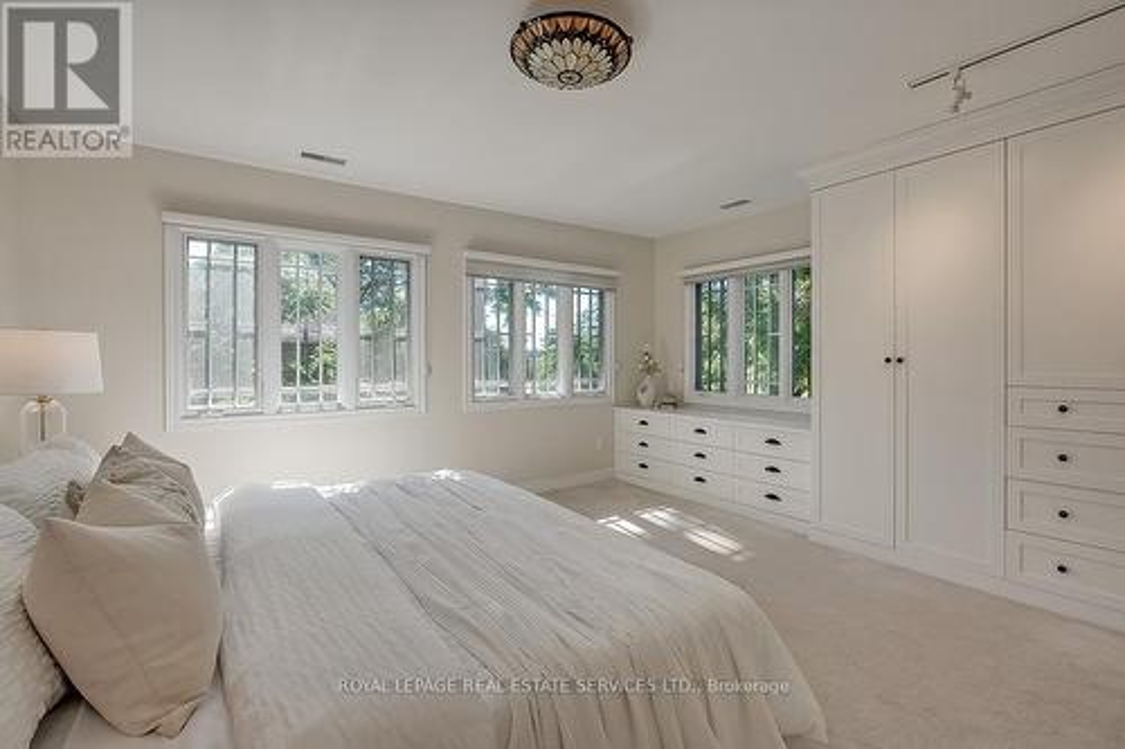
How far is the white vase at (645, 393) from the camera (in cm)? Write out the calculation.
Edges: (646, 375), (646, 408)
Real span ~ 32.7 cm
Span in the image = 408 - 375 = 33 px
Focal length ~ 520 px
Depth = focal length * real span / span in the image = 520 * 32.7 / 33 = 515.3 cm
